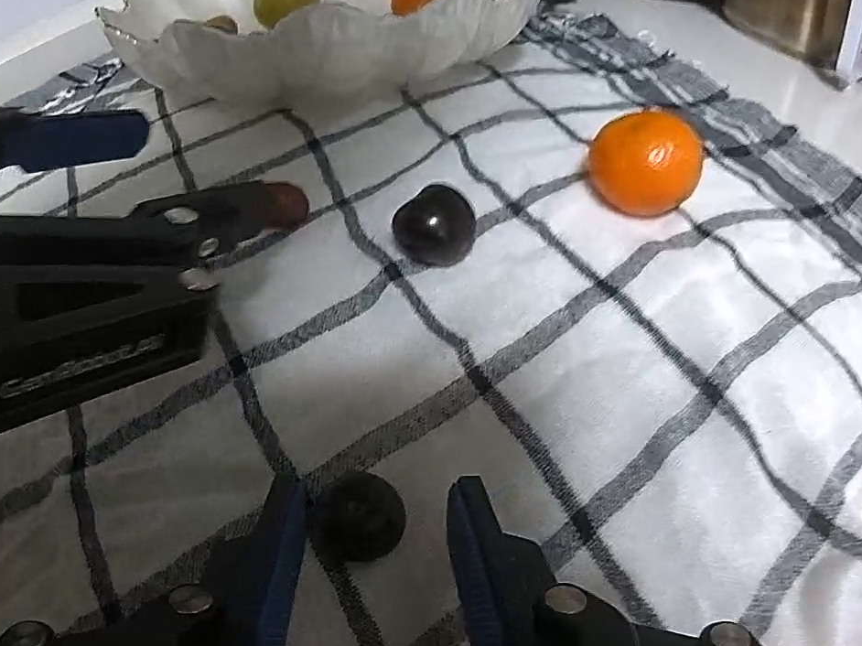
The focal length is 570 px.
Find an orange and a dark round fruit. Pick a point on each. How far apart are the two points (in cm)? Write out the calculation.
Orange: pixel (644, 163), depth ≈ 18.3 cm
Dark round fruit: pixel (436, 220), depth ≈ 18.2 cm
Difference in the image plane ≈ 8.3 cm
Depth difference = 18.3 − 18.2 = 0.1 cm
Straight-line distance = √(difference in the image plane² + depth difference²) = √(8.3² + 0.1²) = 8.3 cm
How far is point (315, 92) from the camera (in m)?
0.257
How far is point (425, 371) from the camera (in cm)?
16.5
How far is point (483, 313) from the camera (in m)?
0.178
